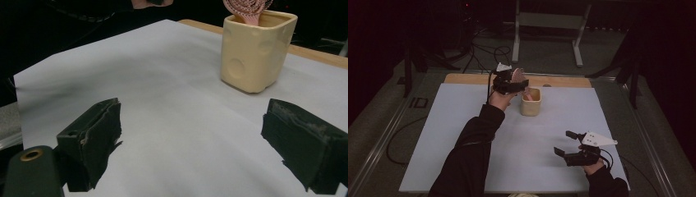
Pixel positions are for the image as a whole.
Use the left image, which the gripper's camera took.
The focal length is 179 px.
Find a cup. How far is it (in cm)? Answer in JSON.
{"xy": [257, 50], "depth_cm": 24.0}
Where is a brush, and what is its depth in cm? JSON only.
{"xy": [244, 8], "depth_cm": 26.4}
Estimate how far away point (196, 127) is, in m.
0.249
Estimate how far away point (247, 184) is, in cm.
18.3
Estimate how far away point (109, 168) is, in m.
0.212
